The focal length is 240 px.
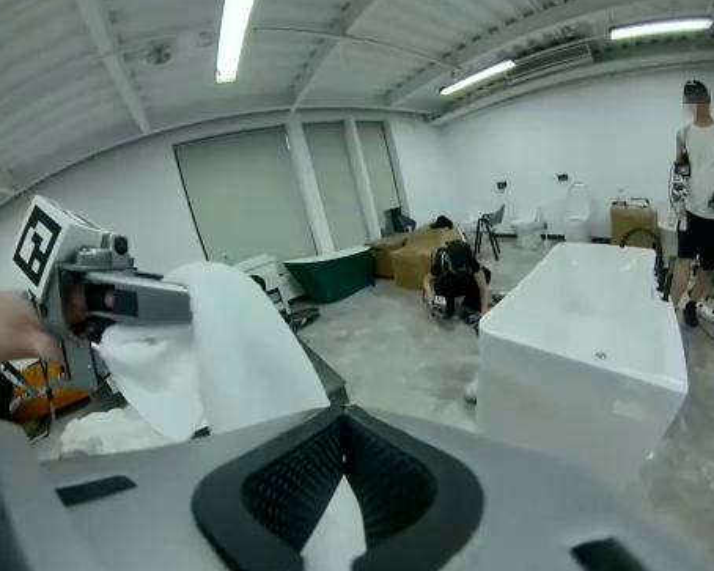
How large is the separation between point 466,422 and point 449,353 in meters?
0.608

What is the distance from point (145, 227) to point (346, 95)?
135.43 inches

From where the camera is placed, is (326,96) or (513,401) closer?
(513,401)

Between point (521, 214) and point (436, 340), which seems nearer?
point (436, 340)

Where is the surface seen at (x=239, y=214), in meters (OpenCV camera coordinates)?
(-1.587, -0.978, 2.988)

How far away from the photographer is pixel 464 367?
1.464 m

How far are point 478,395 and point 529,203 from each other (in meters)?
4.189

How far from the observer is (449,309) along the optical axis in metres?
2.039

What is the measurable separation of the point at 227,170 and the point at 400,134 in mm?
3072

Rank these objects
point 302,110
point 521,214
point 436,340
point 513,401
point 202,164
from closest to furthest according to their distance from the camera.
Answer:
point 513,401, point 436,340, point 202,164, point 302,110, point 521,214

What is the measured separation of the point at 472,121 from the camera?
3877 millimetres

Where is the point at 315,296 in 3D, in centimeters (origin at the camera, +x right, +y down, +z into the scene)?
(-55.8, 14.7, 317.1)

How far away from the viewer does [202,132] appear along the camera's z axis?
248.3cm

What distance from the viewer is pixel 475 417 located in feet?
3.378

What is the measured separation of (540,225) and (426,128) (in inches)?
112.16

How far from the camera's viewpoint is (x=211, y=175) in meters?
2.710

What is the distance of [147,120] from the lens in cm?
188.6

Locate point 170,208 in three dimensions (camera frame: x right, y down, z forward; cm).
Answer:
(-231.2, -98.5, 244.0)

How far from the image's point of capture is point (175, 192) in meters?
2.442

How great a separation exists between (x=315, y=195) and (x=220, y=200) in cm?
133.4

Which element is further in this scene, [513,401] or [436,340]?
[436,340]

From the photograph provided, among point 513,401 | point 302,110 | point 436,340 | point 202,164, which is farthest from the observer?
point 302,110

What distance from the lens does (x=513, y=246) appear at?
3.783 meters
